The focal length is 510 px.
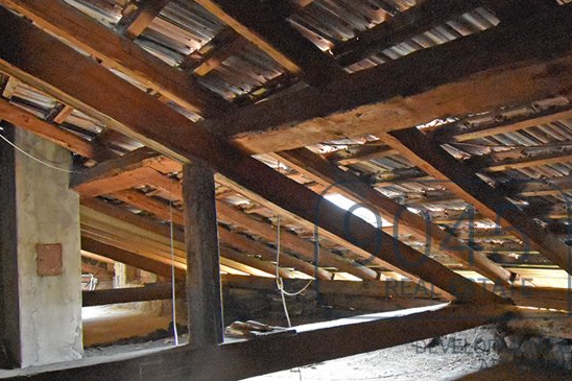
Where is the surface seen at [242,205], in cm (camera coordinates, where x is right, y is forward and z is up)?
(-38, 566, -18)

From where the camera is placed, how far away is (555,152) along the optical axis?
8.62 feet

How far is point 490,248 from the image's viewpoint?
4430 millimetres

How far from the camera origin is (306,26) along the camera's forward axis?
2.45 m

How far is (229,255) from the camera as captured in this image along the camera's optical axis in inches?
310

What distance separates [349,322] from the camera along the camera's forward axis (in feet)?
11.5

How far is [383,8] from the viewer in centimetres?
220

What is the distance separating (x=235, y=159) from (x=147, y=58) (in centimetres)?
66

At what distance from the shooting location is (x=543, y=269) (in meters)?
4.55

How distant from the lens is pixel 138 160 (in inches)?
172

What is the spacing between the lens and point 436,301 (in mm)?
6190

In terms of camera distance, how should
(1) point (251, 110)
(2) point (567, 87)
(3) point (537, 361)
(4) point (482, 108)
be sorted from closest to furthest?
(2) point (567, 87)
(4) point (482, 108)
(1) point (251, 110)
(3) point (537, 361)

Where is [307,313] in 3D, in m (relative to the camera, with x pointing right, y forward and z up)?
(0.38, 8.15, -1.98)

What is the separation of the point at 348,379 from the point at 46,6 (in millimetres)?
3697

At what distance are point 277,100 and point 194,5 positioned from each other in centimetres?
54

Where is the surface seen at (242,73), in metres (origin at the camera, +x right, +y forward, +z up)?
(-0.19, 3.05, 0.62)

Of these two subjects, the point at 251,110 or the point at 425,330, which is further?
the point at 425,330

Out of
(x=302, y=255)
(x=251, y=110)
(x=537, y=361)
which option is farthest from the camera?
(x=302, y=255)

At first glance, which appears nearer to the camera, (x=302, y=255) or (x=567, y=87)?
(x=567, y=87)

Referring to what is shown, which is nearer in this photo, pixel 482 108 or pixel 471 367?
pixel 482 108

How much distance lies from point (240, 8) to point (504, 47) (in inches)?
41.8

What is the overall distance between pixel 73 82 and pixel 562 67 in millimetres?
2178

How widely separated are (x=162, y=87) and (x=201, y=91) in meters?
0.22
